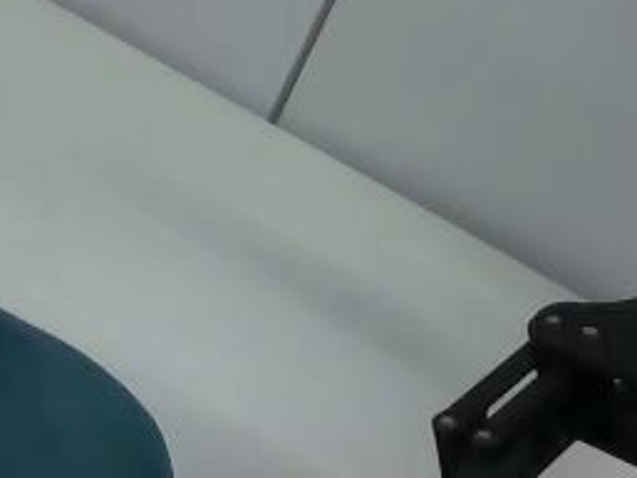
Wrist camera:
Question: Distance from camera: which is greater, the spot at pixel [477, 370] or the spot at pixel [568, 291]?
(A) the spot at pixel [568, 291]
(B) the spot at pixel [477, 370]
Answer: A

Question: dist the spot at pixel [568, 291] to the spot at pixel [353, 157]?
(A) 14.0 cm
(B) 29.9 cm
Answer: A

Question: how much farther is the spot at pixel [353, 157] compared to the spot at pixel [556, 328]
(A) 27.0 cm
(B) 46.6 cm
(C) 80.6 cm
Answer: B

